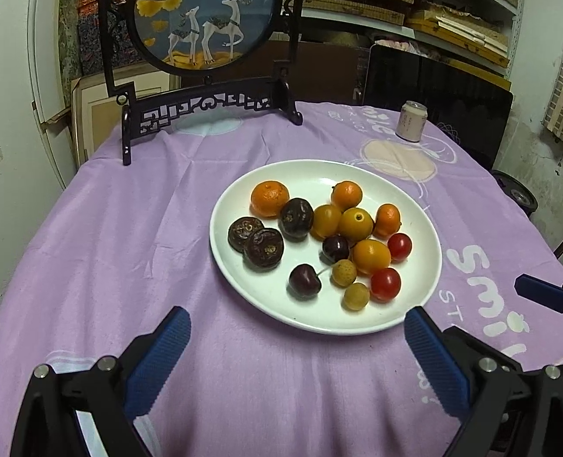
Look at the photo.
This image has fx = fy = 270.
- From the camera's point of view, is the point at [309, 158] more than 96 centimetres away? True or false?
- false
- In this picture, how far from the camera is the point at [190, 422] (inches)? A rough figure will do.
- 6 inches
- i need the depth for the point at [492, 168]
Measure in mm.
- 1299 millimetres
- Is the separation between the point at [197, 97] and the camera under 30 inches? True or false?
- true
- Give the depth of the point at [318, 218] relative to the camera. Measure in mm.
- 287 millimetres
